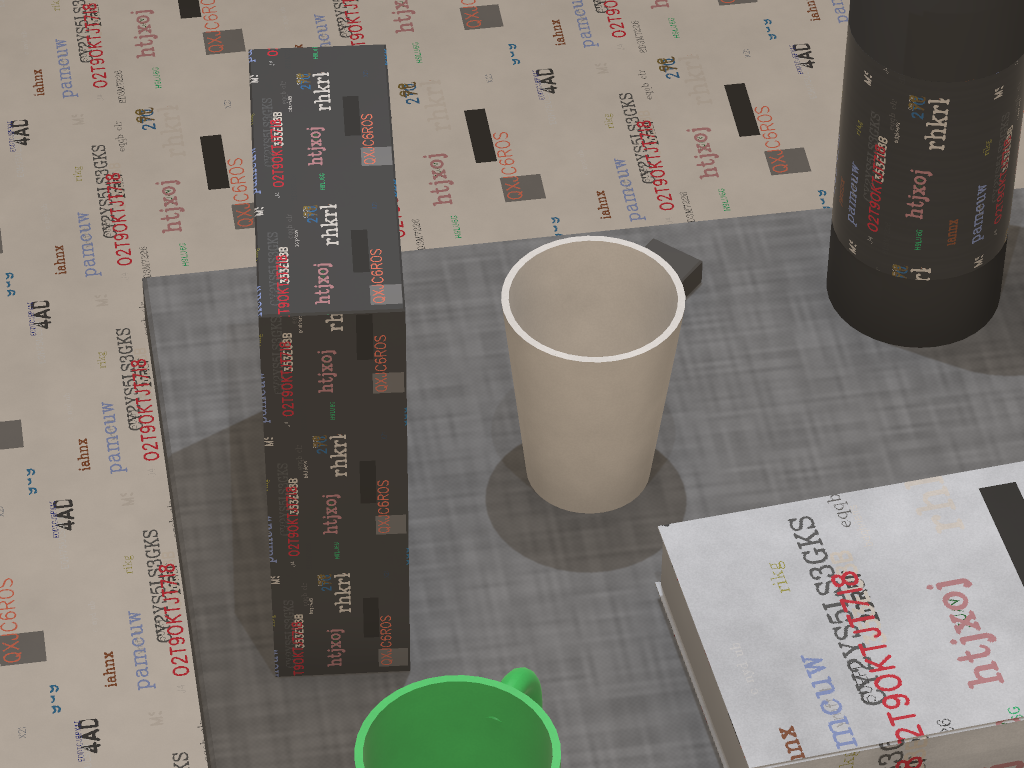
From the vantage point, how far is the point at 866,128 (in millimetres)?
1721

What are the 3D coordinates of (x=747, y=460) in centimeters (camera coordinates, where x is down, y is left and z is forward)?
(3.2, -9.9, 174.1)

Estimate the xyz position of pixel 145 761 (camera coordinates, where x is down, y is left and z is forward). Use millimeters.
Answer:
(223, 216, 2451)

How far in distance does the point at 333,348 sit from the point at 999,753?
0.31 meters

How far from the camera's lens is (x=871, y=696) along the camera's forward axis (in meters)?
1.60

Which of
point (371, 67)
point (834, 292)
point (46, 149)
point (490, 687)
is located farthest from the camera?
point (46, 149)

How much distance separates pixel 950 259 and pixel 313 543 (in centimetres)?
32.5

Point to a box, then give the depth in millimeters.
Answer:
(331,358), 1531 millimeters

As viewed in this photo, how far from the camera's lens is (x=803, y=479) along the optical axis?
1.73m

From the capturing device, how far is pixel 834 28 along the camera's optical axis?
293.7 centimetres

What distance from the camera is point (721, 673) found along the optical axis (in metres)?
1.61

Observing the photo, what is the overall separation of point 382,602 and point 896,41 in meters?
0.31

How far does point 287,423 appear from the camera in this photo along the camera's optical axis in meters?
1.55

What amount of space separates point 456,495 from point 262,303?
0.759 ft

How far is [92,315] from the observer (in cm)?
272.2

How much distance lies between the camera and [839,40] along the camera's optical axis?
292.8cm

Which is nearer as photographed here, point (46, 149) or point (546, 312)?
point (546, 312)

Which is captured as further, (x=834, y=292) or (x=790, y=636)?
(x=834, y=292)
